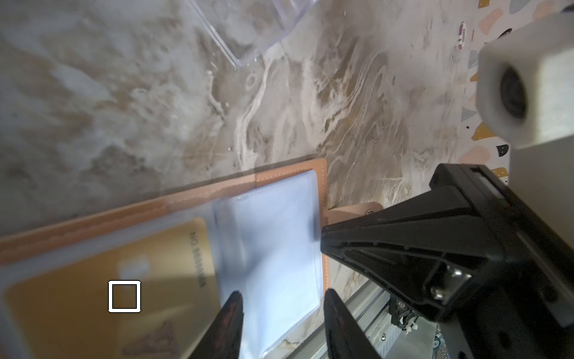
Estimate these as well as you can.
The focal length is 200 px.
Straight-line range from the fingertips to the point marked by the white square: 6 cm.
